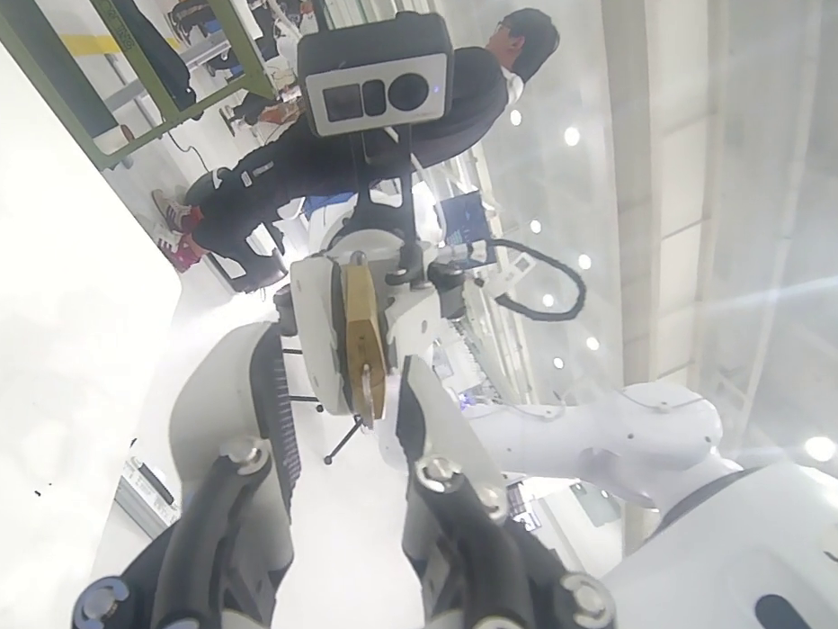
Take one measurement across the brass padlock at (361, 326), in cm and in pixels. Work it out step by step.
Actual span ≈ 5.8 cm
Opposite edges: (355, 260), (371, 422)
Span in pixels = √((371 − 355)² + (422 − 260)²) = 163 px
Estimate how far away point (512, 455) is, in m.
0.536
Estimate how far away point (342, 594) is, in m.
2.272
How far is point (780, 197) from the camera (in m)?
2.790
